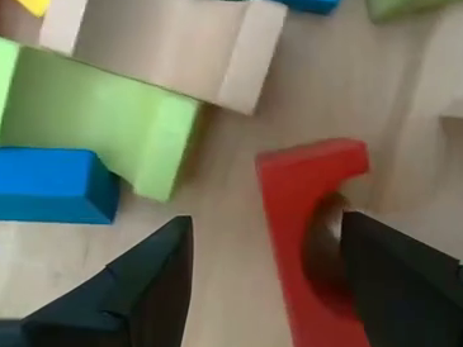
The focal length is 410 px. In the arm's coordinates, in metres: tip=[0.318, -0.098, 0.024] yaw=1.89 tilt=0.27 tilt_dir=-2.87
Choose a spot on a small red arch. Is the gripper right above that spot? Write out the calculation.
Small red arch: at (313, 246)
Spot straight below the gripper: (263, 238)
Error right in the picture ≈ 0.015 m
Error up in the picture ≈ -0.004 m
Picture right, in the arm's axes = (cos(yaw), sin(yaw)) = (cos(1.89), sin(1.89)) = (-0.314, 0.949)
Picture up, in the arm's axes = (-sin(yaw), cos(yaw)) = (-0.949, -0.314)
Move = error right × picture right + error up × picture up = 0.015 × (-0.314, 0.949) + (-0.004) × (-0.949, -0.314) = (-0.001, 0.015) m
Target = tip + move = (0.318, -0.098) + (-0.001, 0.015) = (0.317, -0.083) m
Distance to move = √((-0.001)² + 0.015²) = 0.015 m
Lined up (within 0.02 m)? 0.015 < 0.02, so yes
